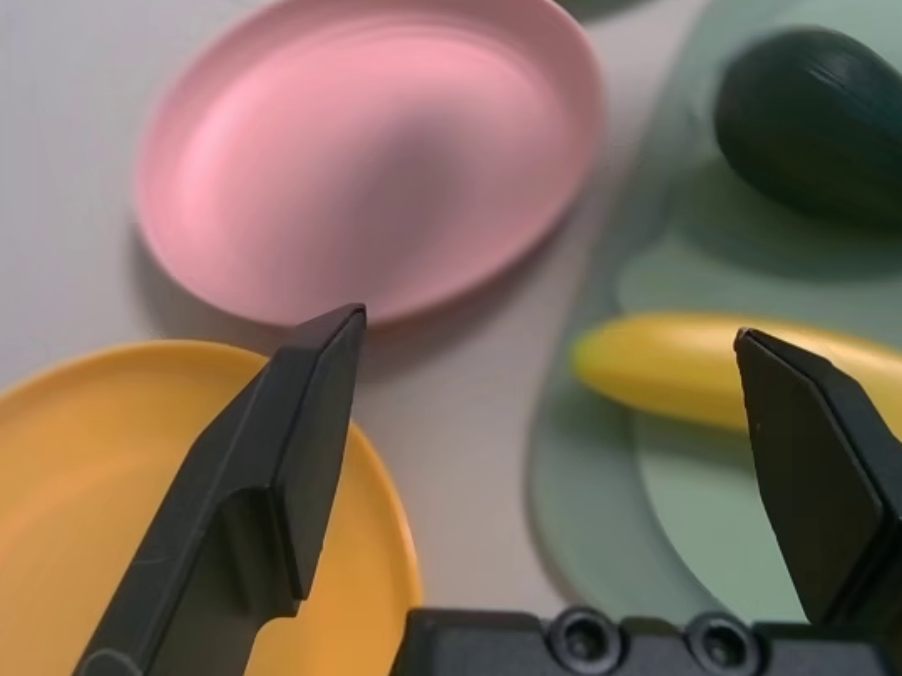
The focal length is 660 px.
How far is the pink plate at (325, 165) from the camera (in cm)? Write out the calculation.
Actual size ≈ 19.1 cm
Edge pixels: (144, 235), (595, 61)
Size in the image = sqrt((595 - 144)^2 + (235 - 61)^2) = 483 px
Depth = focal length * actual size / size in the image = 660 * 19.1 / 483 = 26.1 cm
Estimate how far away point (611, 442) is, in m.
0.20
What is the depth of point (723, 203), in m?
0.24
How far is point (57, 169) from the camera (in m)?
0.33
